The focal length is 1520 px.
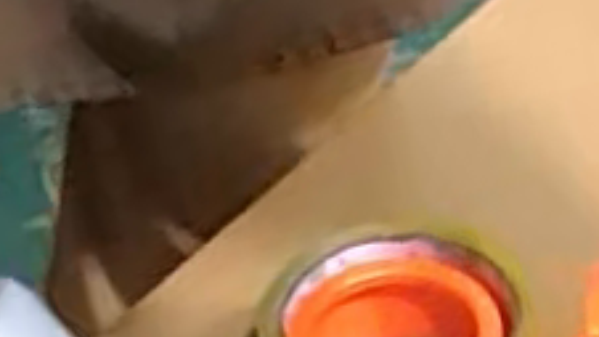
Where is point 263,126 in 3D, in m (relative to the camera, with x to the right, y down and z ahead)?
(-0.015, -0.019, 0.671)

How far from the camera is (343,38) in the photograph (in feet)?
1.95

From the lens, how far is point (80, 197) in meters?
0.76

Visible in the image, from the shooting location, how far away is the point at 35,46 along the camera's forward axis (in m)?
0.65

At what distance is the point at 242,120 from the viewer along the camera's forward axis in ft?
2.23

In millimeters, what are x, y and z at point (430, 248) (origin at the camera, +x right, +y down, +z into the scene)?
(46, 28, 536)

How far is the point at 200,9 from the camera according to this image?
613 mm

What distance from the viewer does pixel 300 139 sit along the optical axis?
0.66 m

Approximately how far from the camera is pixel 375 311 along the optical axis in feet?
1.80

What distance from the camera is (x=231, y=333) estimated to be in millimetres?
602

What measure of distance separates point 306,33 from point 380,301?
0.12m

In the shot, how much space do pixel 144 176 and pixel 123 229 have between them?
32 mm

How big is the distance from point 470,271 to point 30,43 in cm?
23.2

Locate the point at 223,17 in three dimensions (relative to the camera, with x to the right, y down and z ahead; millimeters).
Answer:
(-30, -60, 610)

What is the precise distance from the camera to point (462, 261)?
0.53 metres
